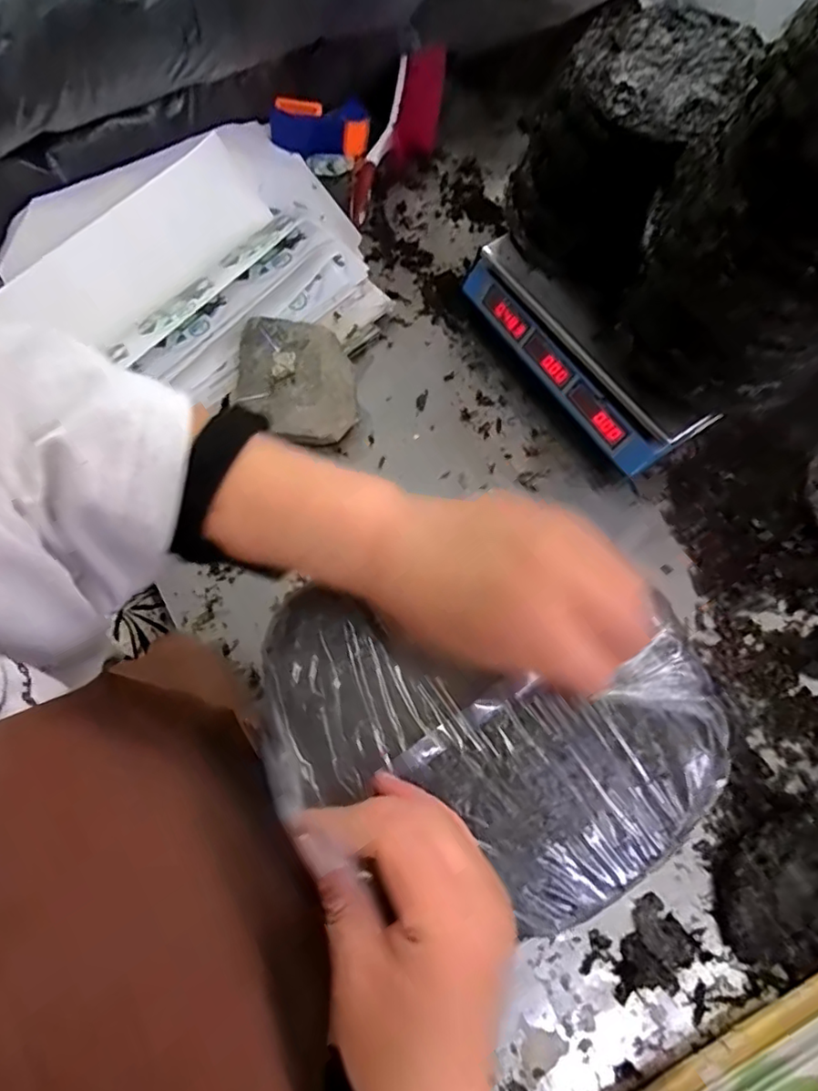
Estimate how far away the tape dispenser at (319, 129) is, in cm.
89.1
